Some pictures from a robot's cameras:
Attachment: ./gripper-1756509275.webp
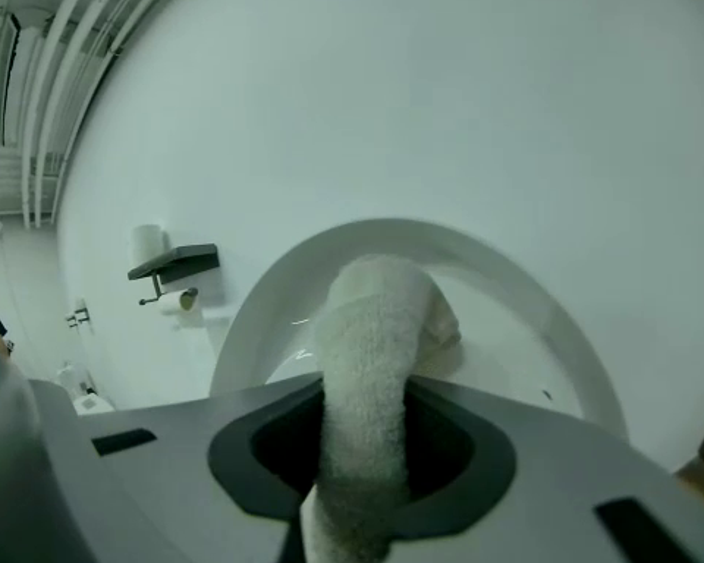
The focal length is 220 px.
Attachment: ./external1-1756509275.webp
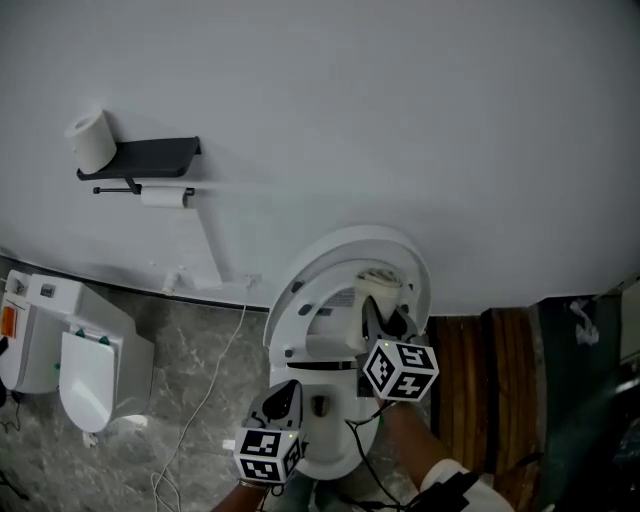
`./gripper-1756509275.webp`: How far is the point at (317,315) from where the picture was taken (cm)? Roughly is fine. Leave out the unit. 20
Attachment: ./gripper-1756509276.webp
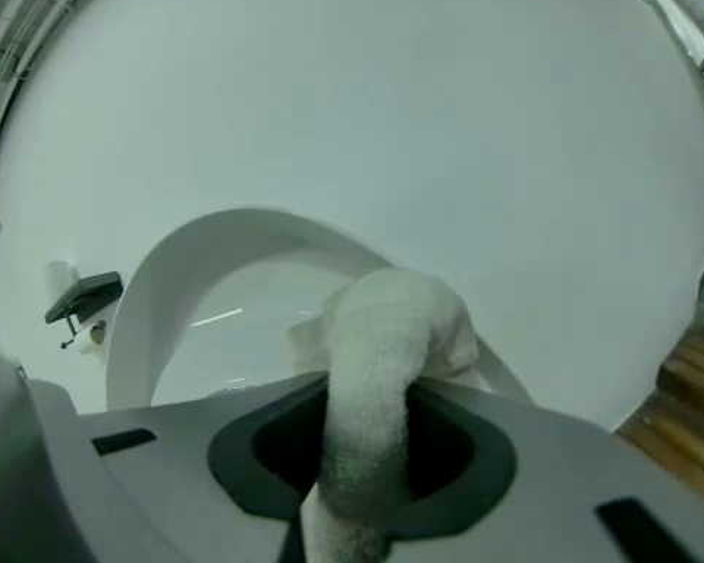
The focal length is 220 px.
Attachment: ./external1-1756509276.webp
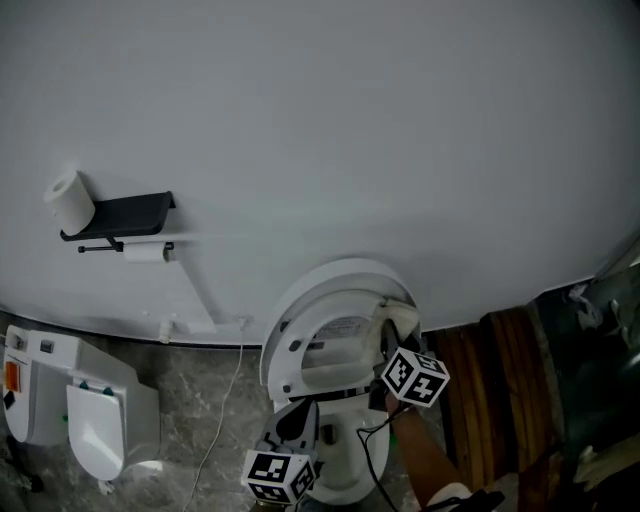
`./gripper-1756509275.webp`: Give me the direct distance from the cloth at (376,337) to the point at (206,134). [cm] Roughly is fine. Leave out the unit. 57
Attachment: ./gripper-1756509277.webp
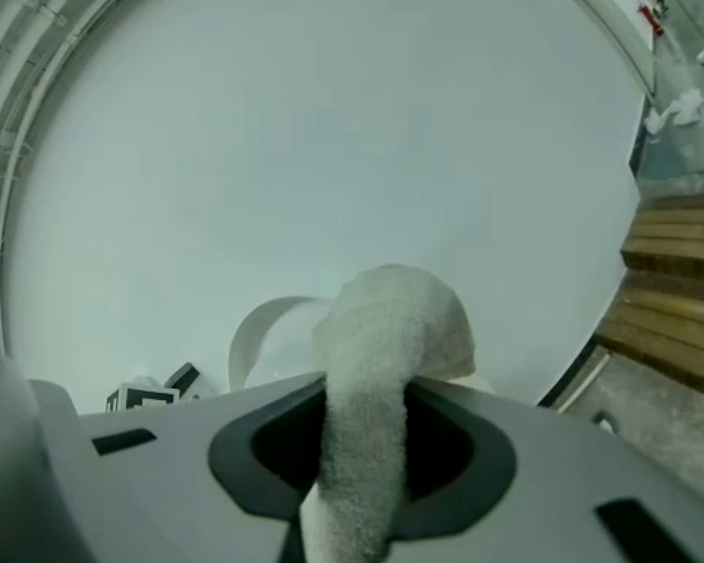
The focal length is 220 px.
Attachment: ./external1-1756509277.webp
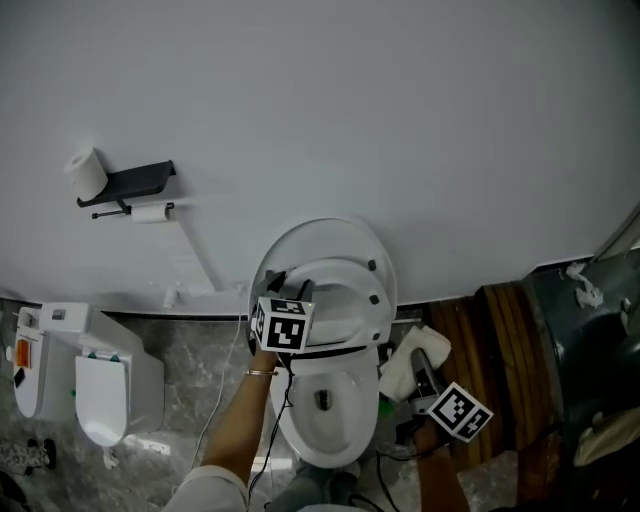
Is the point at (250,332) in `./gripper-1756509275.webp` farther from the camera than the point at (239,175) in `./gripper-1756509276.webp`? No
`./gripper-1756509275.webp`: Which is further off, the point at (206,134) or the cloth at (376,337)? point at (206,134)
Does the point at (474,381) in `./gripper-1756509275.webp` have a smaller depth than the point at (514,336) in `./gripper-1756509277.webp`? Yes
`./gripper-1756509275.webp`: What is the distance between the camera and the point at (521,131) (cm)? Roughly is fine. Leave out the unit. 22
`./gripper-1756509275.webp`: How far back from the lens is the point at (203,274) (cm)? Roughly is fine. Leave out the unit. 45
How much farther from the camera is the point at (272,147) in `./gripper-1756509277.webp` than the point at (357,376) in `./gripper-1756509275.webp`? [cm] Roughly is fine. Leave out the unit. 39
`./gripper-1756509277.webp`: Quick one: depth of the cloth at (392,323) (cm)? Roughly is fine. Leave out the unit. 9
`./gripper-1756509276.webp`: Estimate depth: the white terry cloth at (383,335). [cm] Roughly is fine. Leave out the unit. 9
